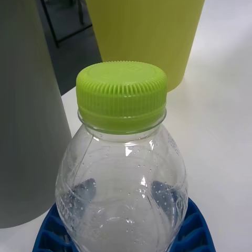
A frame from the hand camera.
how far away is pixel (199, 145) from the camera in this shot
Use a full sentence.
The camera depth at pixel (199, 145) is 0.302 m.

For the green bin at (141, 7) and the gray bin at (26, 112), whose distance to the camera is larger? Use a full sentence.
Between the green bin at (141, 7) and the gray bin at (26, 112), the more distant from the lens is the green bin.

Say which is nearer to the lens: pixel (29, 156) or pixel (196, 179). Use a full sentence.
Comparing how far pixel (29, 156) and pixel (196, 179) are from the camera, the nearer is pixel (29, 156).

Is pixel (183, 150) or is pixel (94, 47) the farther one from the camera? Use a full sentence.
Of the pair pixel (183, 150) and pixel (94, 47), the one farther out is pixel (94, 47).

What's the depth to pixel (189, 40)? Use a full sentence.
The camera depth at pixel (189, 40) is 0.317 m.

